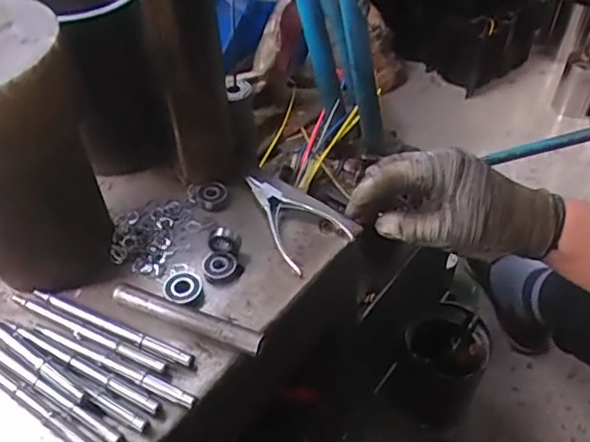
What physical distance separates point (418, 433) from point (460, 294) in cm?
27.6

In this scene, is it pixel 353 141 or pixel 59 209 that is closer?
pixel 59 209

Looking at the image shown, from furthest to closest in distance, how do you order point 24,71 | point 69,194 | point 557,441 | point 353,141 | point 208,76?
1. point 557,441
2. point 353,141
3. point 208,76
4. point 69,194
5. point 24,71

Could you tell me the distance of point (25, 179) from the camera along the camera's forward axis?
17.35 inches

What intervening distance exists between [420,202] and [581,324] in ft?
1.614

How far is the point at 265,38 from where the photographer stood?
844 millimetres

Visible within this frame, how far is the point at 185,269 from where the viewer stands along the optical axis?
55.2 centimetres

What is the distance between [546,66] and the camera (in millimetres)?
1460

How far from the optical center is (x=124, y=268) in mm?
561

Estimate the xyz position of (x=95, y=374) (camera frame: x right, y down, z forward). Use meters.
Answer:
(-0.159, 0.123, 0.473)

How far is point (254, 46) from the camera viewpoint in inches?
33.65

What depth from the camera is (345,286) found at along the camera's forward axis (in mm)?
821

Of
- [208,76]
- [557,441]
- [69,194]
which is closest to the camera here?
[69,194]

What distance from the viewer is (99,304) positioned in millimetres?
528

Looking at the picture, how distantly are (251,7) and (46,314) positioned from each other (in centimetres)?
50.9

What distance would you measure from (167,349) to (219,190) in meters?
0.187

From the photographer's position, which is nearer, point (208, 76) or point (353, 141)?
point (208, 76)

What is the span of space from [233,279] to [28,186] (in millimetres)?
194

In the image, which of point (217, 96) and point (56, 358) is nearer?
point (56, 358)

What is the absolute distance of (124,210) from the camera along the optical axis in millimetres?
613

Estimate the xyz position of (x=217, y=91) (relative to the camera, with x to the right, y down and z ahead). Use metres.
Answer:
(-0.076, -0.127, 0.581)

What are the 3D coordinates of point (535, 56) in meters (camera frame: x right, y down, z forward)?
(0.580, -0.395, 1.428)

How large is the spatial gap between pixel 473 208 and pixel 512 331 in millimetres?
598
